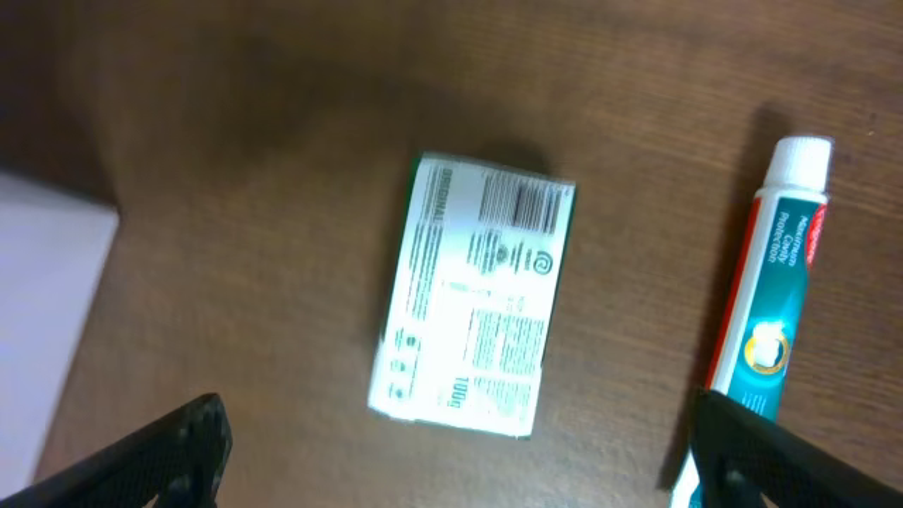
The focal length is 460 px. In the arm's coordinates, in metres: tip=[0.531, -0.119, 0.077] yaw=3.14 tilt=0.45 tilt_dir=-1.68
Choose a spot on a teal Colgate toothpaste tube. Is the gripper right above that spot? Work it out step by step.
Teal Colgate toothpaste tube: at (756, 337)
Going straight down, the gripper lands at: (438, 361)
Gap right in the image ≈ 0.115 m
Gap up in the image ≈ 0.006 m
Image right, in the arm's axes = (cos(yaw), sin(yaw)) = (cos(3.14), sin(3.14)) = (-1.000, 0.002)
Image up, in the arm's axes = (-sin(yaw), cos(yaw)) = (-0.002, -1.000)
Move = gap right × image right + gap up × image up = 0.115 × (-1.000, 0.002) + 0.006 × (-0.002, -1.000) = (-0.115, -0.006) m
Goal = tip + move = (0.531, -0.119) + (-0.115, -0.006) = (0.416, -0.125) m
Length of the move = √((-0.115)² + (-0.006)²) = 0.115 m
Lined up (within 0.02 m)? 0.115 ≥ 0.02, so no
